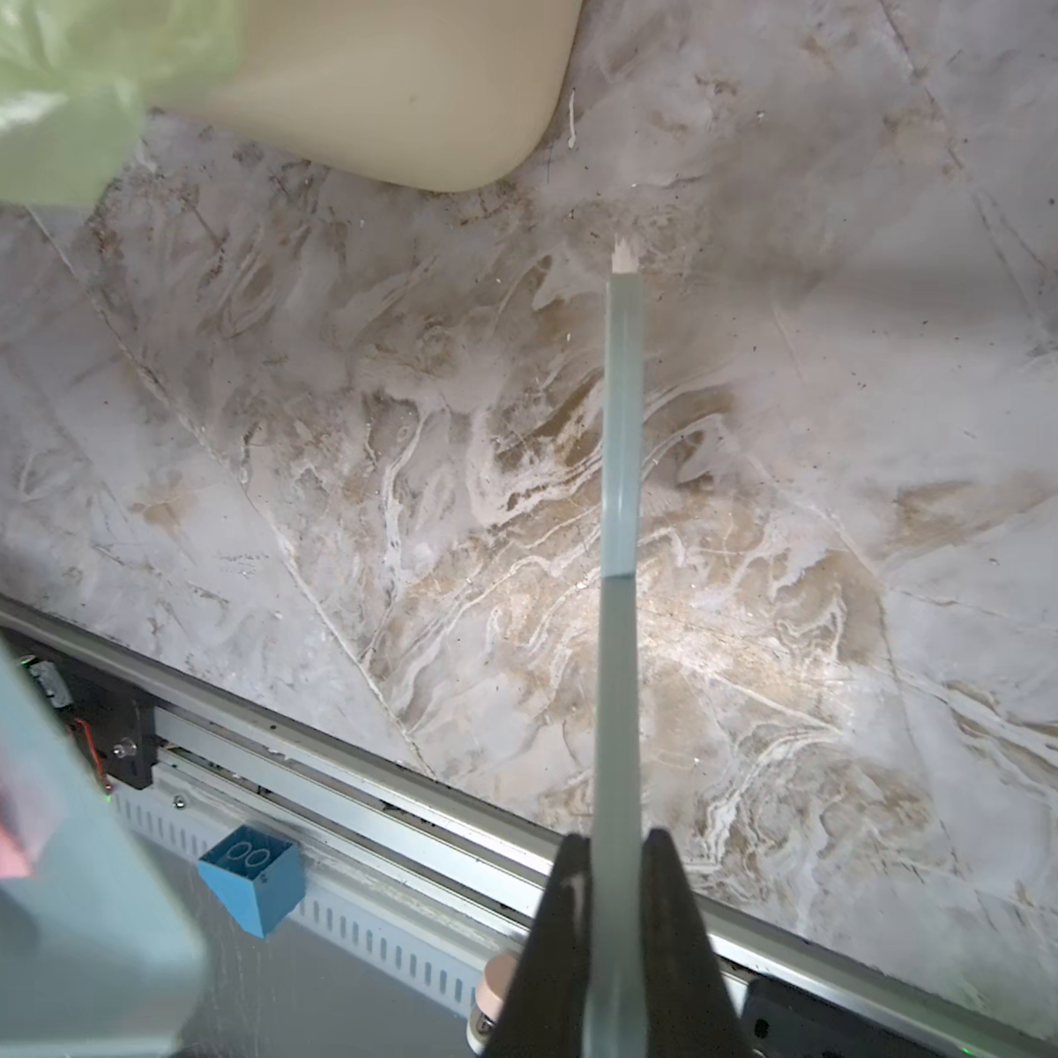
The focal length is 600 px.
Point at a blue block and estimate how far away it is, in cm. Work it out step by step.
Pixel: (249, 868)
Edge pixels: (228, 836), (288, 912)
Apparent size = sqrt((288 - 228)^2 + (912 - 836)^2) = 97 px
Physical size ≈ 6.1 cm
Distance from the camera = focal length * physical size / apparent size = 600 * 6.1 / 97 = 37.7 cm
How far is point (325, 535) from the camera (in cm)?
32.4
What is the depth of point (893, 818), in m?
0.25
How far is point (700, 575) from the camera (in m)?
0.26
